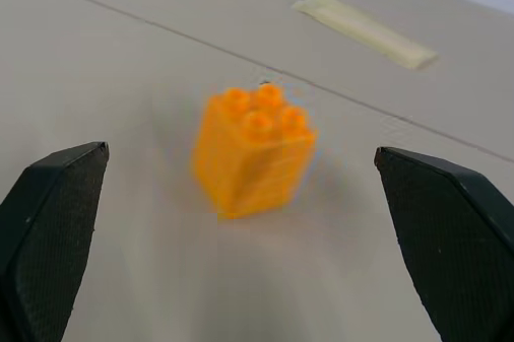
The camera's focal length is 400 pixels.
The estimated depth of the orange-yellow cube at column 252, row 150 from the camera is 14.0 cm.
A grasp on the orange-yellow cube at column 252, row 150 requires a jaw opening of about 5.1 cm.
